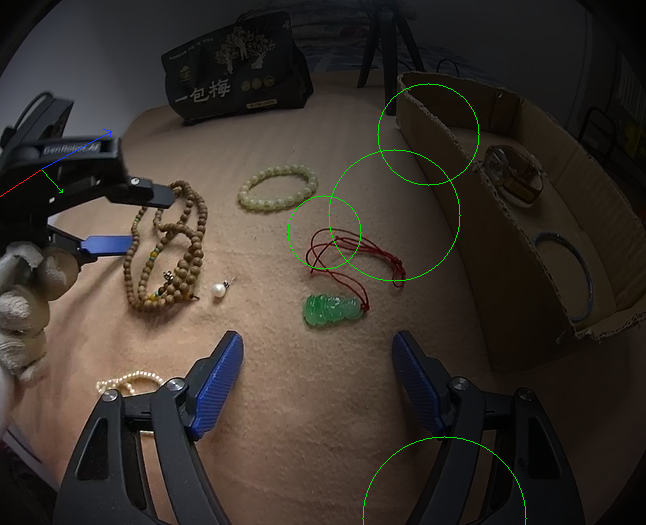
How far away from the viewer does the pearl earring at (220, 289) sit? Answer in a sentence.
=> The depth is 140 mm.
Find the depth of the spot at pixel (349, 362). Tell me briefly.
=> 115 mm.
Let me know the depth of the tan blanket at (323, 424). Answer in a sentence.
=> I'd estimate 100 mm.
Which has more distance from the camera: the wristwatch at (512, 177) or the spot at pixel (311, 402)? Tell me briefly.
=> The wristwatch at (512, 177), by depth.
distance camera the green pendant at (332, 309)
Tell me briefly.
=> Estimated at 129 mm.
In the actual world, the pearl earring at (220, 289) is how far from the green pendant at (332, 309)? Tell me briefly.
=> roughly 67 mm
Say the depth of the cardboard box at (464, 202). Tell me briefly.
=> 111 mm, roughly.
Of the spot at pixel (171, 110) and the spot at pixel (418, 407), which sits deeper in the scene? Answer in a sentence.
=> I think the spot at pixel (171, 110).
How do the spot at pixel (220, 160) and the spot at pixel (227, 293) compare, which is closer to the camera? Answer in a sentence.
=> The spot at pixel (227, 293) is nearer.
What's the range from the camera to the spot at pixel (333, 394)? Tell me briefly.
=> 107 mm from the camera.
